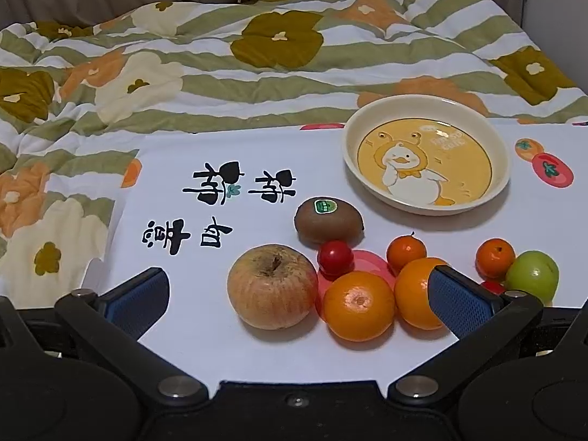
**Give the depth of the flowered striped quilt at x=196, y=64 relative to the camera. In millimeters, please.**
around 1013 mm

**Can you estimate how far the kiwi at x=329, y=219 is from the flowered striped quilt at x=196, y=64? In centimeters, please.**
around 78.5 cm

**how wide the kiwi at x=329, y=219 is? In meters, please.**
around 0.043 m

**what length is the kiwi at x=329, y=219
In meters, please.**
around 0.065 m

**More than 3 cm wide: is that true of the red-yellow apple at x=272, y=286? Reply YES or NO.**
YES

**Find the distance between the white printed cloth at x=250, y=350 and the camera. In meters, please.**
around 0.318 m

